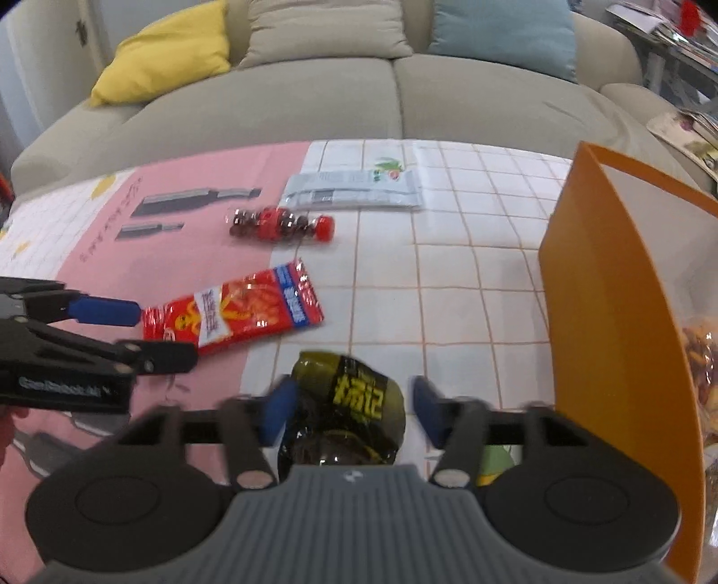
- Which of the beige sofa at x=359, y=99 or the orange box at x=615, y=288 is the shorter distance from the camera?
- the orange box
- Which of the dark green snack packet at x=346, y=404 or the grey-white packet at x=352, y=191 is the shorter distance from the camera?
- the dark green snack packet
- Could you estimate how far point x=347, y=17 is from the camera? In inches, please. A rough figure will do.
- 25 in
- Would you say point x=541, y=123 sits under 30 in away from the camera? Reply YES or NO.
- YES
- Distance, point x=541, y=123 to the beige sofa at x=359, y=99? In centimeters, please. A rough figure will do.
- 31 cm
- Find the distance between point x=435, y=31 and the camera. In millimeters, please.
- 688 mm
